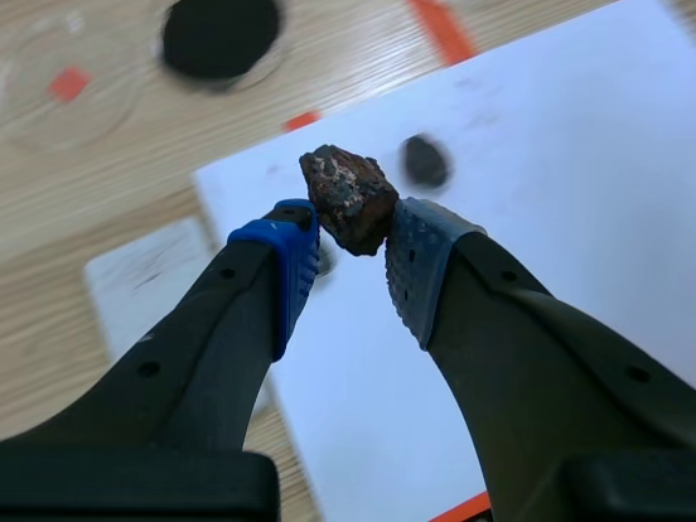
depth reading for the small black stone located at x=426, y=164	25 cm
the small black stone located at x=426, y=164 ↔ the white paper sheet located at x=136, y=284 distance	15 cm
